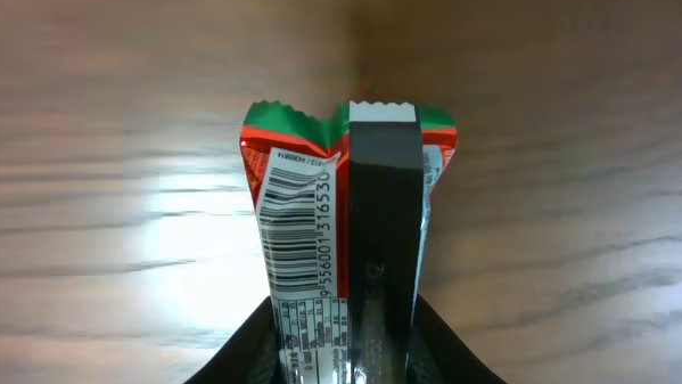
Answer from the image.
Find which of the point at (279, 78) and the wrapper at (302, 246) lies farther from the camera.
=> the point at (279, 78)
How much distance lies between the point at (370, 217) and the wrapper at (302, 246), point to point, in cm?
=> 1.3 cm
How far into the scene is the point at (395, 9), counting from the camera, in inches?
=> 3.3 in
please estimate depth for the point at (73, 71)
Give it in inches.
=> 3.6 in
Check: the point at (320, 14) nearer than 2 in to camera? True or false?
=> false
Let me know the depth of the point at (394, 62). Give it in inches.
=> 3.5 in
